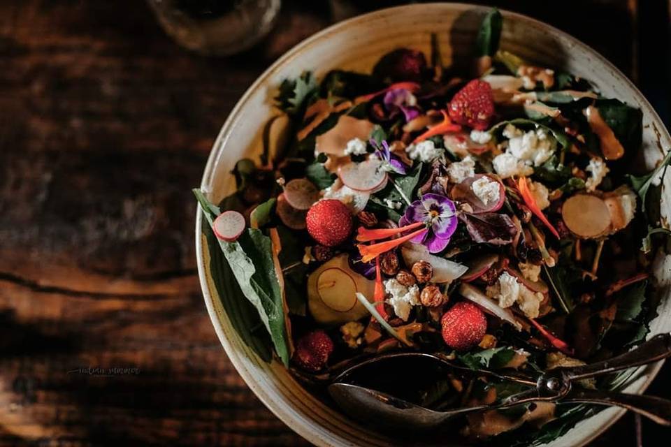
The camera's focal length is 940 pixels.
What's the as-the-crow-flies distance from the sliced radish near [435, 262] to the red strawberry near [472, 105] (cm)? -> ~9.7 centimeters
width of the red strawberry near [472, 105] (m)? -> ~0.025 meters
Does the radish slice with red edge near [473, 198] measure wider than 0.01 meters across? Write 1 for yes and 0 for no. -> 1
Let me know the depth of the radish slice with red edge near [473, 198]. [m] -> ~0.519 meters
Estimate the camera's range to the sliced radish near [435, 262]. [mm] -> ~518 millimeters
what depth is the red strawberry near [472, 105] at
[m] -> ~0.546 meters
